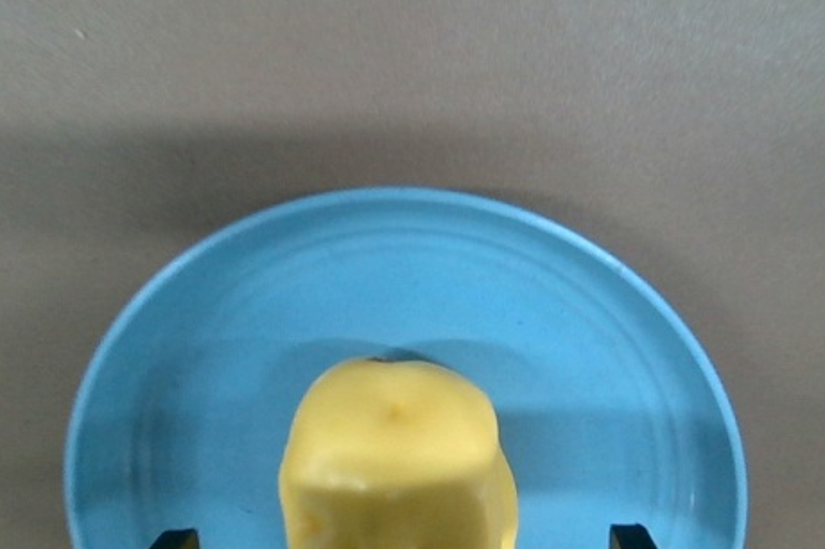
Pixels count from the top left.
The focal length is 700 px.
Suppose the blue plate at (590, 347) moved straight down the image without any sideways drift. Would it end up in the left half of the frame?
No.
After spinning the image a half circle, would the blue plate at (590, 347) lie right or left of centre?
Left.
